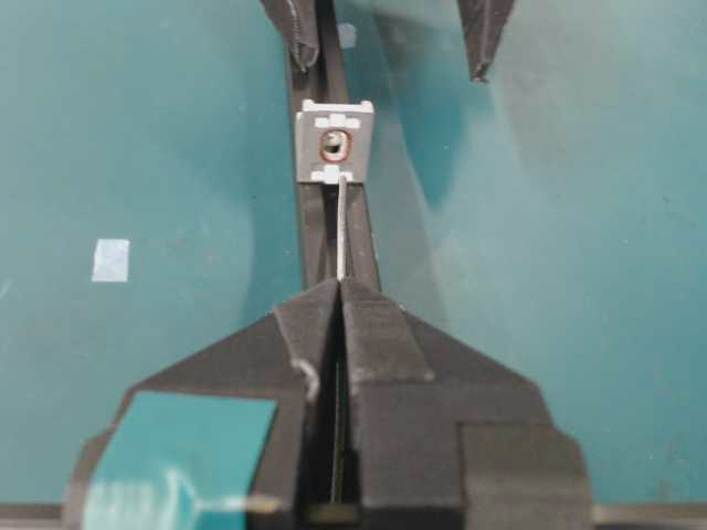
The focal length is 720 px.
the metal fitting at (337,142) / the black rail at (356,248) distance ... 31 mm.
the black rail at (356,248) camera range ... 200 mm.
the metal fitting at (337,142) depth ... 203 mm.
